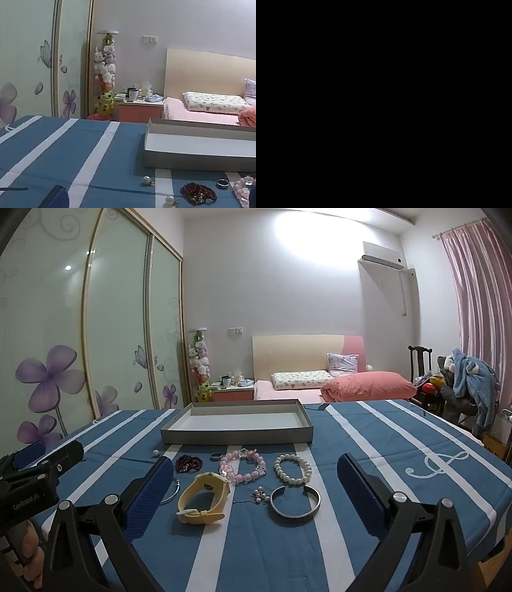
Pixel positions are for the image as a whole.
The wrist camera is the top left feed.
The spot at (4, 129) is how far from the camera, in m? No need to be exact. Estimated at 0.54 m.
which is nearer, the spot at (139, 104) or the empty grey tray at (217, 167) The nearer one is the empty grey tray at (217, 167).
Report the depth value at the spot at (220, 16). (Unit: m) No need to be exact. The camera is 2.21 m from the spot at (220, 16).
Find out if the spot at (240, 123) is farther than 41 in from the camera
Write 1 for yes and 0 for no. 1
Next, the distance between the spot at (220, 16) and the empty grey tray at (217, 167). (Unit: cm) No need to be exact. I'd say 235 cm.
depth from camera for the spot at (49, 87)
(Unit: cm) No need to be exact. It's 162 cm away.
